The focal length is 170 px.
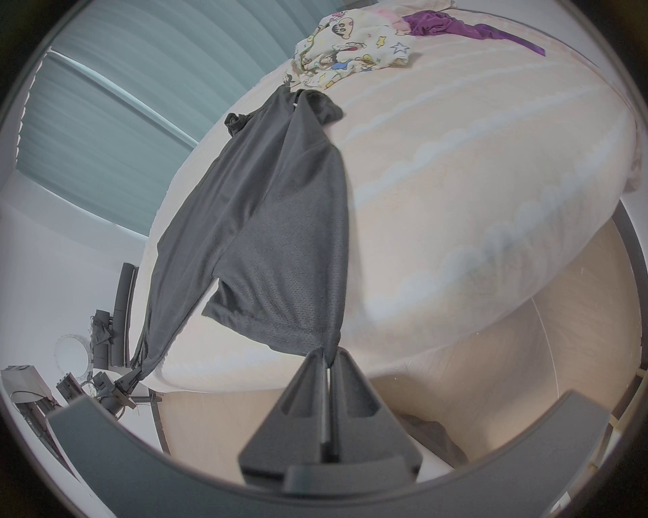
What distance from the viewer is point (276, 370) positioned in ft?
0.43

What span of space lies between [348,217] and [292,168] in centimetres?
7.3

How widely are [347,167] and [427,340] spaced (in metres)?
0.15

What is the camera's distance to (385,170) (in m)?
0.12

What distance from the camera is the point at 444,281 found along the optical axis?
8.6 cm

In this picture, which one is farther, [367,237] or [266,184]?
[266,184]

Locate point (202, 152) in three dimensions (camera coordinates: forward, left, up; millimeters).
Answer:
(619, 552, 484)

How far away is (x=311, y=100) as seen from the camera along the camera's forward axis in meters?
0.19

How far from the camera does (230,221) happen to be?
17.7cm

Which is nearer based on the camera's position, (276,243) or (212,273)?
(276,243)

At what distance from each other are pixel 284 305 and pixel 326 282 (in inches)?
1.37

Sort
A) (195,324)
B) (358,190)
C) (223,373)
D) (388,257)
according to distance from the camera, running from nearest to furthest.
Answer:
(388,257) → (358,190) → (223,373) → (195,324)

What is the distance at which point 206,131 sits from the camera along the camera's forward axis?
44.41 inches

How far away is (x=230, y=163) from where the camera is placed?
274 millimetres

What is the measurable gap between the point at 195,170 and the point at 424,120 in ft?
2.44

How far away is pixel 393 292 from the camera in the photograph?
9.7cm

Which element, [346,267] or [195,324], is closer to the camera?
[346,267]

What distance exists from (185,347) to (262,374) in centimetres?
15.2

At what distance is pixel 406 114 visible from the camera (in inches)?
5.02

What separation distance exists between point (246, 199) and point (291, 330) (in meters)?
0.15

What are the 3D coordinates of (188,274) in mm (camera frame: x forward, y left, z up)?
(212, 194, -22)

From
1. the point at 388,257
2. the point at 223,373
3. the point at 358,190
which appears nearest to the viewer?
the point at 388,257

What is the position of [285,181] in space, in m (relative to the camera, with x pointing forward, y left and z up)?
(0.149, 0.035, 0.070)
